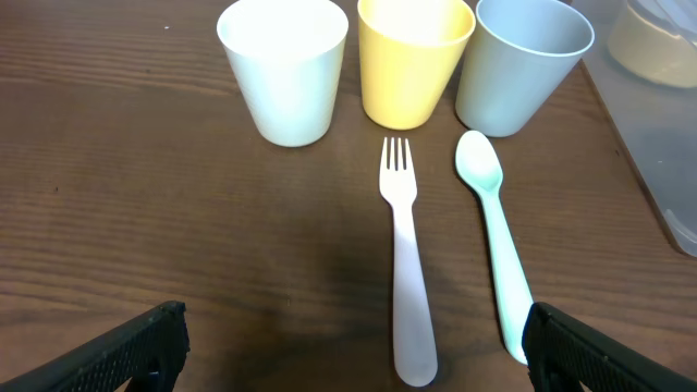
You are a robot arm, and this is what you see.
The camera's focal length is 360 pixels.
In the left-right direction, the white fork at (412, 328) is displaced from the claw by 1.3 inches to the right.
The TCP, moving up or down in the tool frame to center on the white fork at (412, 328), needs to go 3.0 inches down.
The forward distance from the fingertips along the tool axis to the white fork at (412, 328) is 2.8 inches.
